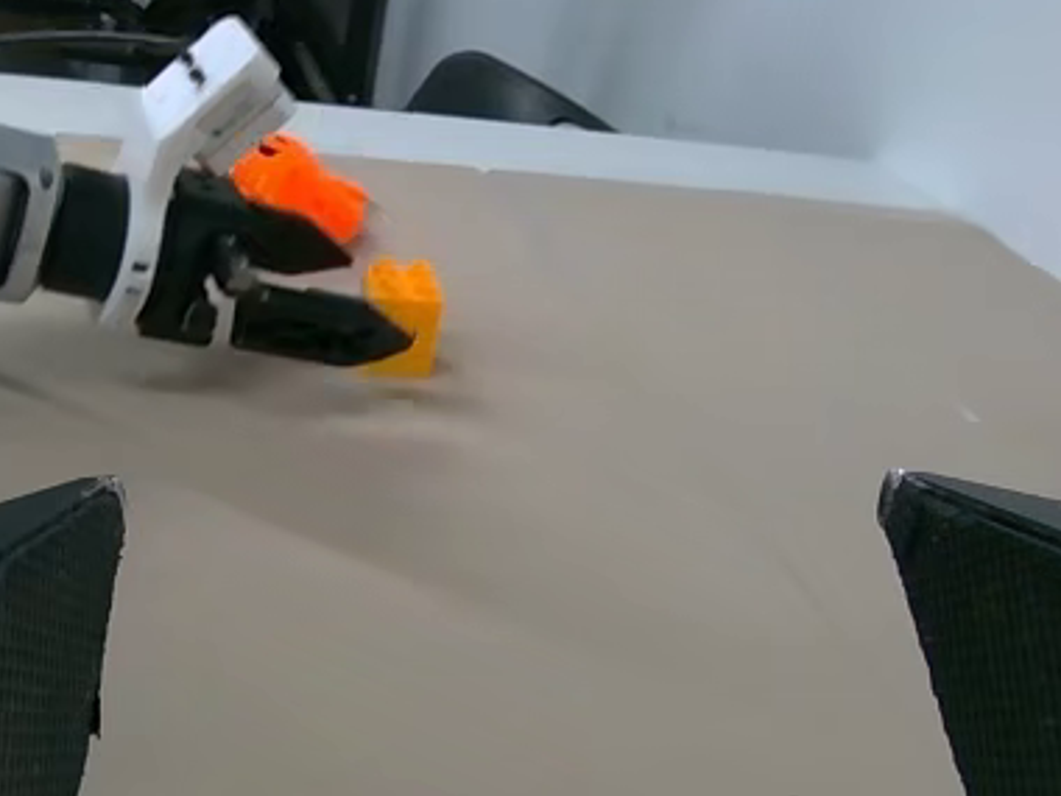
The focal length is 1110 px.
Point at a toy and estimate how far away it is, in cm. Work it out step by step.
Position in the image: (403, 289)
Opposite edges: (399, 378), (406, 264)
Apparent size = √((406 - 399)² + (378 - 264)²) = 114 px
Physical size ≈ 4.8 cm
Distance = focal length · physical size / apparent size = 1110 · 4.8 / 114 = 46.7 cm
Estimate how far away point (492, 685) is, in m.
0.326
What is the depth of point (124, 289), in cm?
39.3
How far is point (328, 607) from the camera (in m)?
0.343
